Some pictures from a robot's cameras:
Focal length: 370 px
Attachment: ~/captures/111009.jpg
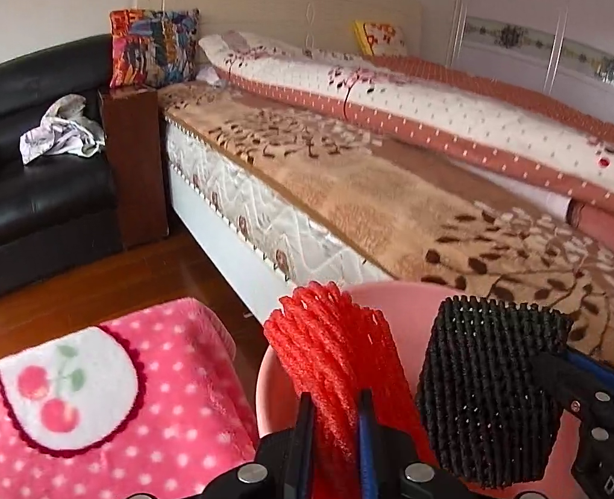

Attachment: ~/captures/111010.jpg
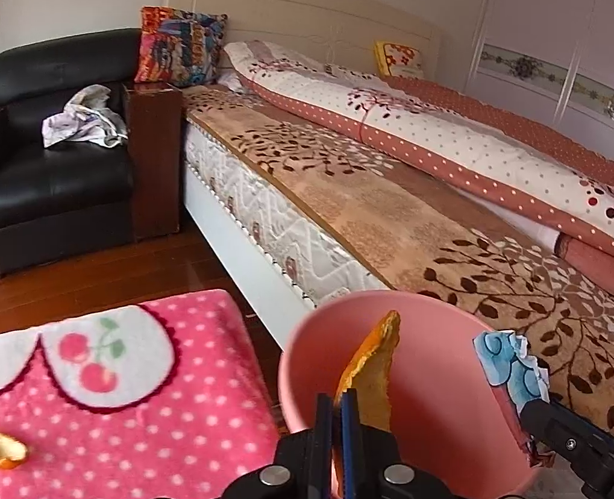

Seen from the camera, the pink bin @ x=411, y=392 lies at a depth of 382 millimetres.
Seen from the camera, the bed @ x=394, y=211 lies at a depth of 572 millimetres.
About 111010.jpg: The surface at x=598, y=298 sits 429 millimetres from the camera.
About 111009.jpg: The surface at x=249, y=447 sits 199 millimetres from the camera.
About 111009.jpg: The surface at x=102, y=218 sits 1106 millimetres from the camera.
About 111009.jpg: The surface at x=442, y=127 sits 594 millimetres from the camera.
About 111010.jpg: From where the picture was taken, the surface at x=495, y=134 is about 649 millimetres away.
